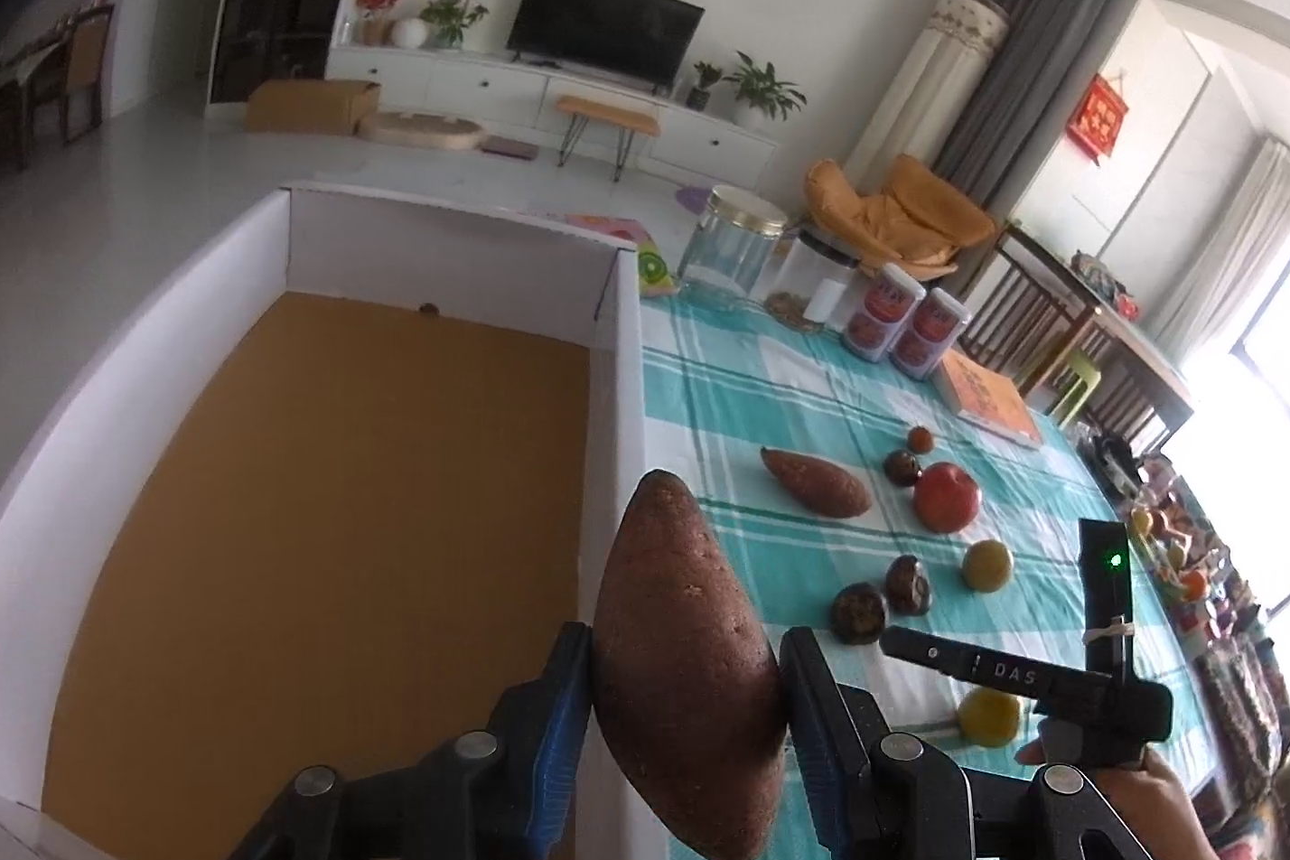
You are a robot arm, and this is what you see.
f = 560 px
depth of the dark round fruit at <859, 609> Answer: roughly 35.7 cm
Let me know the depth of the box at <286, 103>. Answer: roughly 156.1 cm
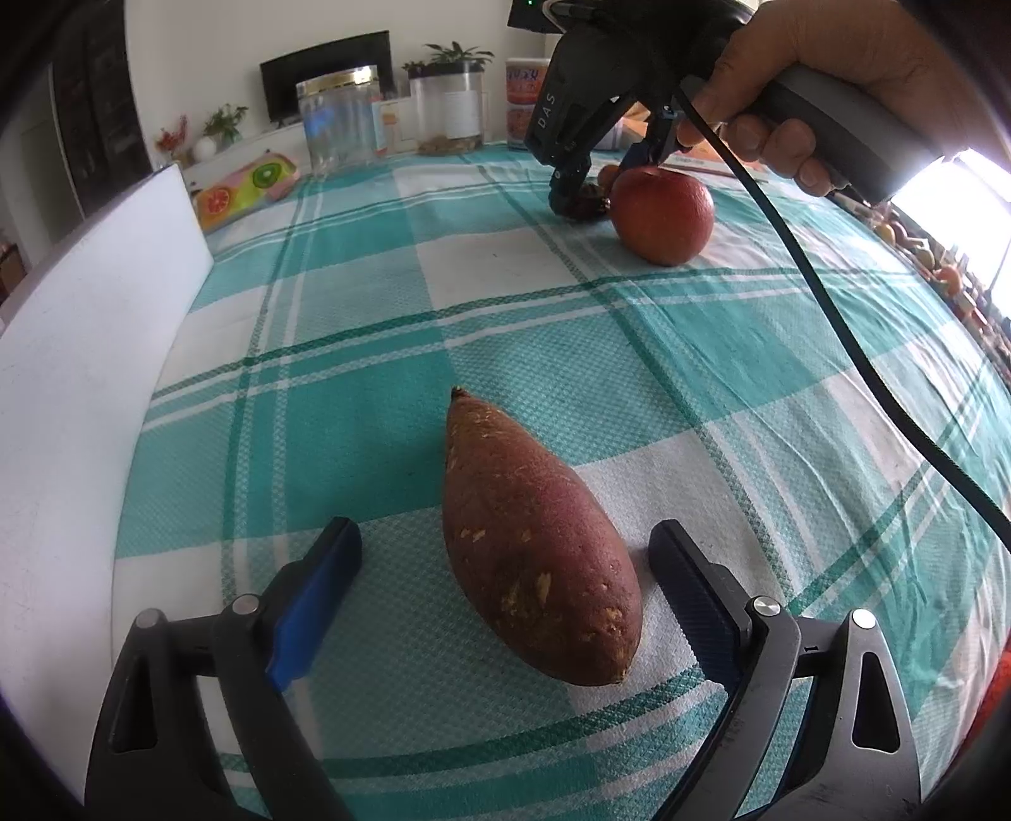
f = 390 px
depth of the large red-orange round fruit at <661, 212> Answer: roughly 18.0 cm
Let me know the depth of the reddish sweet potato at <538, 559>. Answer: roughly 7.8 cm
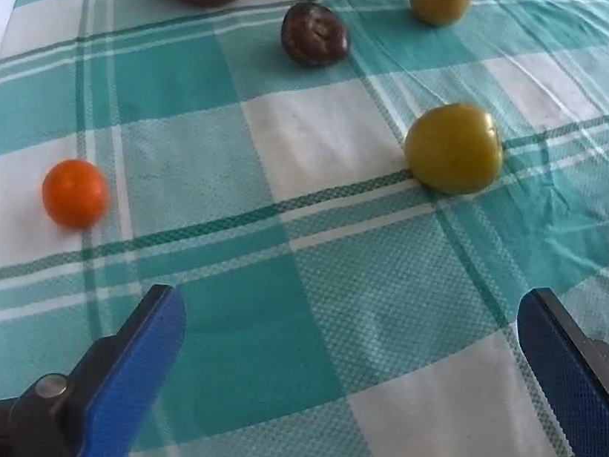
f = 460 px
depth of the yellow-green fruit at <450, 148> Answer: roughly 22.0 cm
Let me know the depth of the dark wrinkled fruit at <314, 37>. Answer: roughly 27.9 cm
